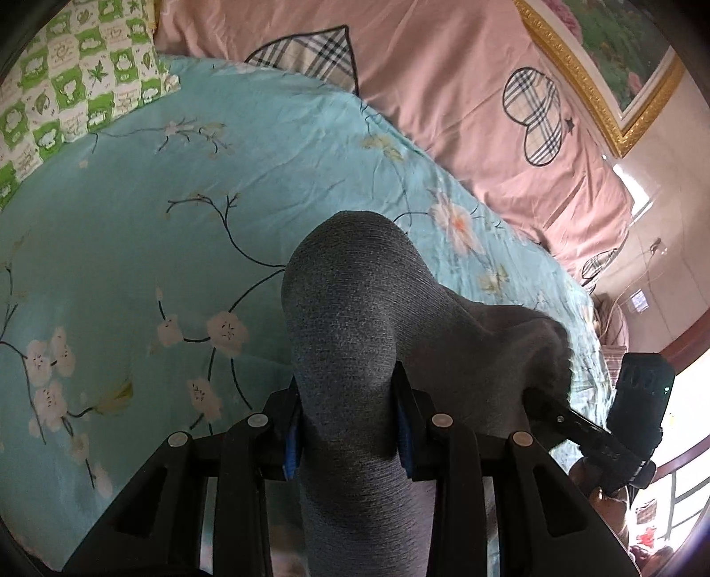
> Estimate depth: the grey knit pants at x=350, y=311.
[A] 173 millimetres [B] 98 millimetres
[B] 98 millimetres
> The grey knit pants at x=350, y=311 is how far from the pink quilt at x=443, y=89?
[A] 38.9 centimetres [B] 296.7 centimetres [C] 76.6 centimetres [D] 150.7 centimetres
[A] 38.9 centimetres
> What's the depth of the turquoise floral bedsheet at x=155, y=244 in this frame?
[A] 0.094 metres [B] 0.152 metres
[B] 0.152 metres
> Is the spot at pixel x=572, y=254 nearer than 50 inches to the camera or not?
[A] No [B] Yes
[B] Yes
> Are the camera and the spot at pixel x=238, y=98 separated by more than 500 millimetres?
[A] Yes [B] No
[B] No
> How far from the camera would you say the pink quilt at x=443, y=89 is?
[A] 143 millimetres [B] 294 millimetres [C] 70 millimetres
[B] 294 millimetres
